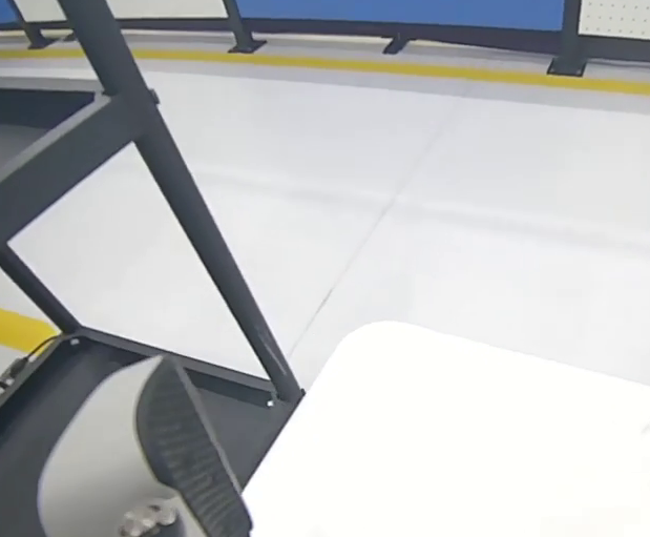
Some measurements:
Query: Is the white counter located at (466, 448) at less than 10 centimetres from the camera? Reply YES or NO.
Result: NO
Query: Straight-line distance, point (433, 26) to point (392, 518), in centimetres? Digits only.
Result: 218.3
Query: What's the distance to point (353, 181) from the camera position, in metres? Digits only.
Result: 1.632
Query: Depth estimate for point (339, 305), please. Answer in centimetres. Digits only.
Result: 125.7
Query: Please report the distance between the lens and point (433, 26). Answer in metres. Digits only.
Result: 2.095
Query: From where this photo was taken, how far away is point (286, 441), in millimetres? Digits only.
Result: 271
